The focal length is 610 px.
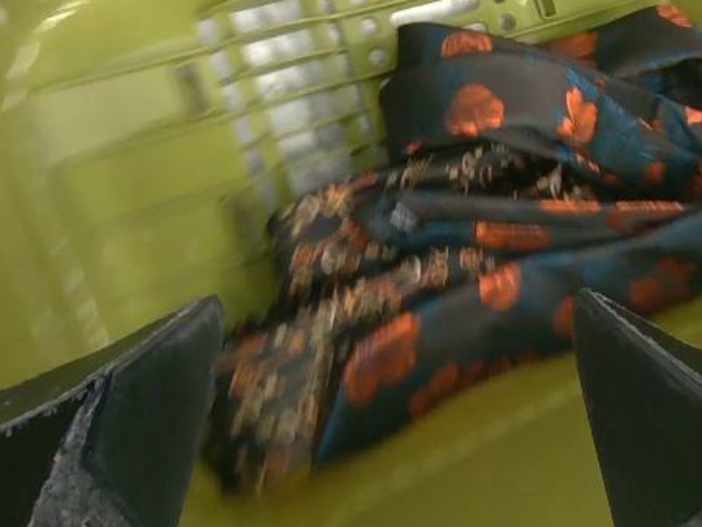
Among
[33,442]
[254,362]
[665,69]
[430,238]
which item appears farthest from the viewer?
[665,69]

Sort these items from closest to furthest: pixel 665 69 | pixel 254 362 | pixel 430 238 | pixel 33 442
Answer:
pixel 33 442
pixel 254 362
pixel 430 238
pixel 665 69

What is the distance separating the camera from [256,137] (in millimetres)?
285

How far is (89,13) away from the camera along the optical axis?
261 mm

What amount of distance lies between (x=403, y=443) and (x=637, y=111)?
20.1 cm

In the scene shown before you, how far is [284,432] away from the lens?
237 mm

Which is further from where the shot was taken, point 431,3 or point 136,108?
point 431,3

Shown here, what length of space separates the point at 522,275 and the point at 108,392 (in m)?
0.201

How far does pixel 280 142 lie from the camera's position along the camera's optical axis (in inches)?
11.31

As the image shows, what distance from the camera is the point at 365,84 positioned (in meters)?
0.297

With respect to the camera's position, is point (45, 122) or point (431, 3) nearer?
point (45, 122)

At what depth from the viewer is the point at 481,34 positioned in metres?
0.257

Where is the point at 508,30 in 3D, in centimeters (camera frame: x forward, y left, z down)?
(31.7, -8.4, -12.6)

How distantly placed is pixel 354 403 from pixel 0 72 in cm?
18.8

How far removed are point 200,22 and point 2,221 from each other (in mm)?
125

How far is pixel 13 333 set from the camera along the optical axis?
189 mm

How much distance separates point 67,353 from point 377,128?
0.545 feet

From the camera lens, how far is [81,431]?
0.091 m

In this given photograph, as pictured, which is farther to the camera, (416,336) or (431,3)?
(431,3)

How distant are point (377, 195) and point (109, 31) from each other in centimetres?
13.5

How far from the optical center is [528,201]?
0.272 meters

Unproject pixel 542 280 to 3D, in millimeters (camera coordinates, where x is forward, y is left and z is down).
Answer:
(265, -85, 8)

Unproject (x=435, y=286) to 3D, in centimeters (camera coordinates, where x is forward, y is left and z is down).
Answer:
(26.5, -3.7, 1.0)
